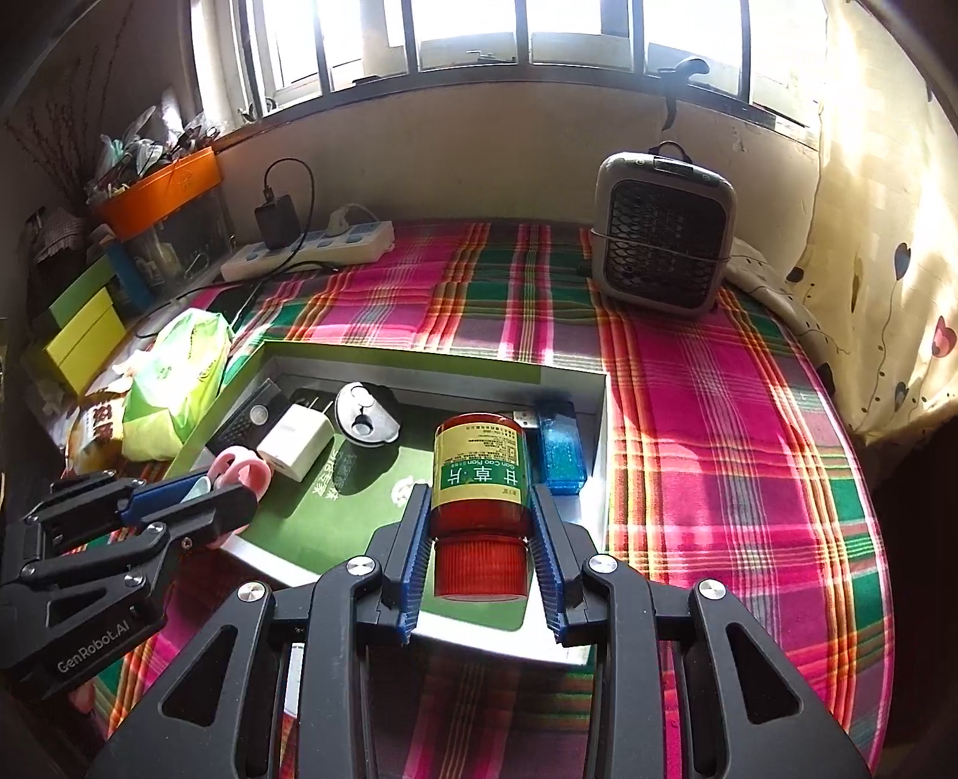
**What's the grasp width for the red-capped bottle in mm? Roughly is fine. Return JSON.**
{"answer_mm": 28}

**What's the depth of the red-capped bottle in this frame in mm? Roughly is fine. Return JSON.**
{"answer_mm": 96}

